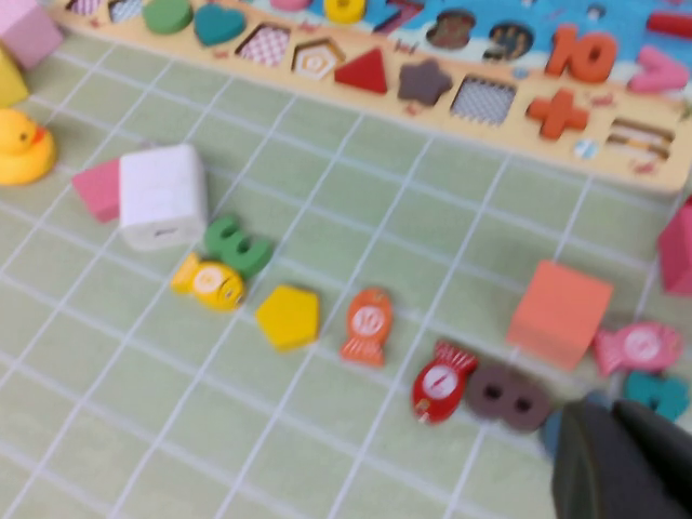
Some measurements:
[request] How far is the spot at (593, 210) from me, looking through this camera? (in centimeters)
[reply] 37.5 centimeters
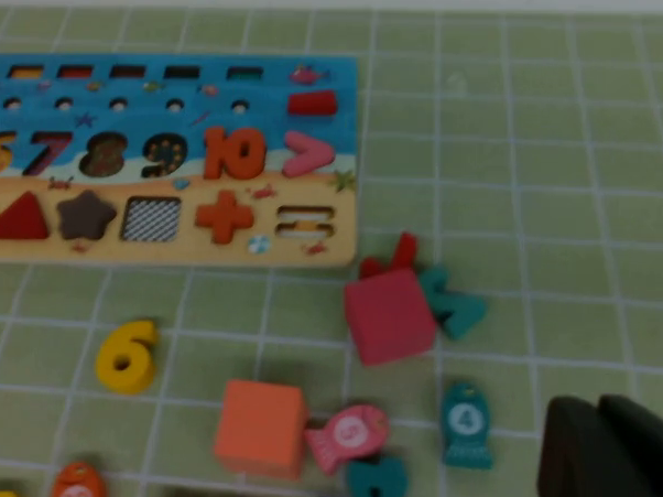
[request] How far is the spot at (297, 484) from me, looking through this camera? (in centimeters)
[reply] 32.3 centimeters
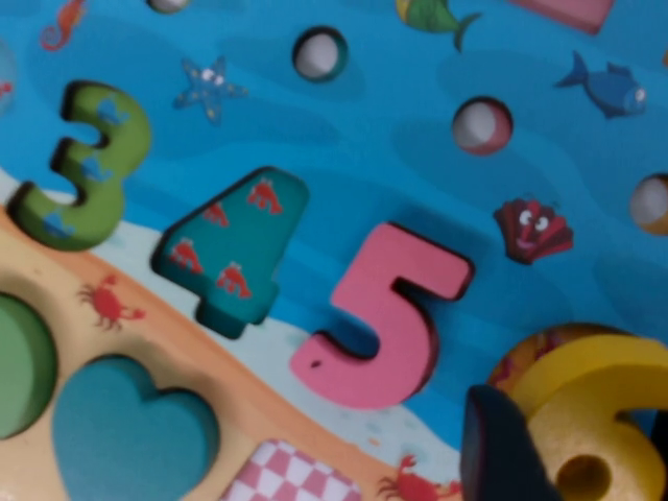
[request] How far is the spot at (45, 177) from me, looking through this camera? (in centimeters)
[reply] 15.5 centimeters
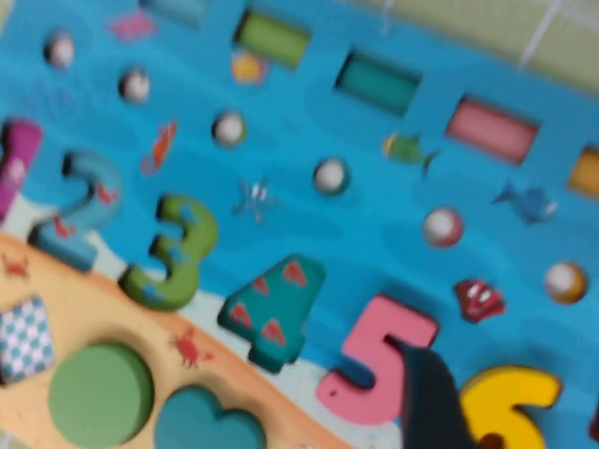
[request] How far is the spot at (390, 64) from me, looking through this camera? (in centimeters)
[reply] 20.0 centimeters
